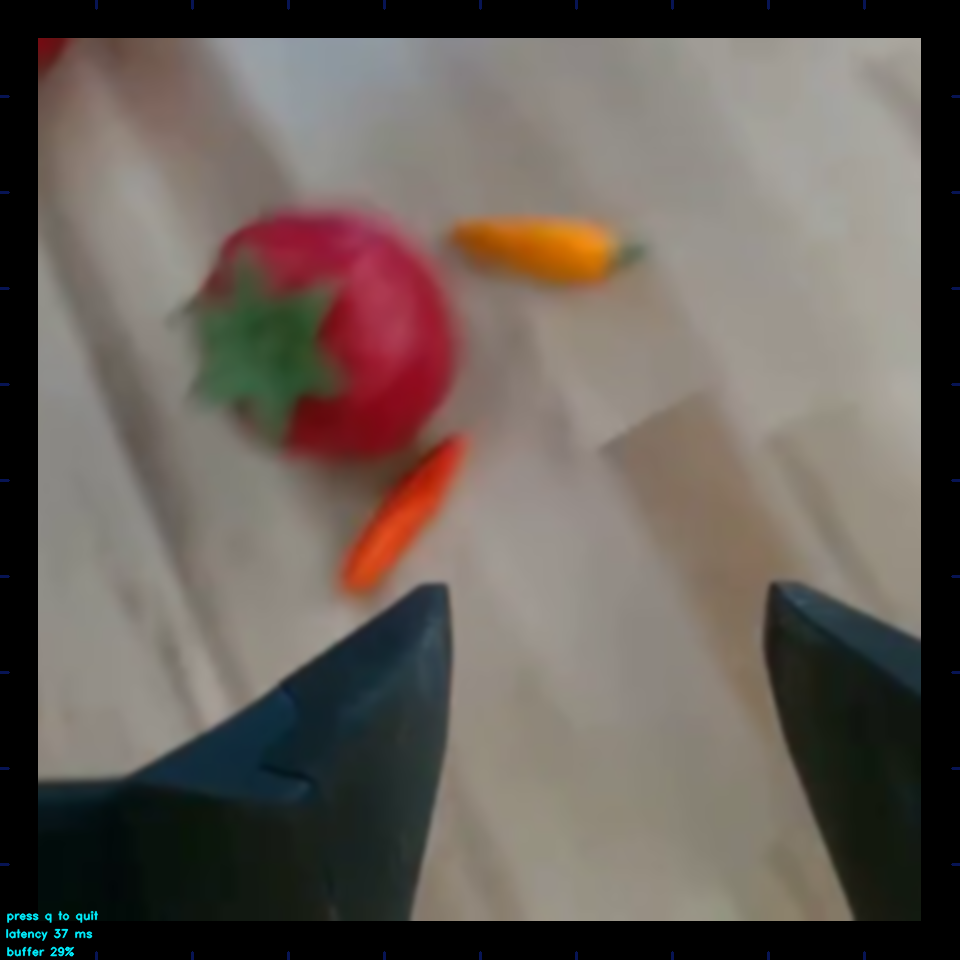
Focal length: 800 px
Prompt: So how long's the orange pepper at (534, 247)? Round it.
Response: Around 2 inches long.

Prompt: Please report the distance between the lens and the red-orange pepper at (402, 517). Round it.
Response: 9 inches.

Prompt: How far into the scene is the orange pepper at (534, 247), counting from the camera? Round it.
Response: Roughly 9 inches.

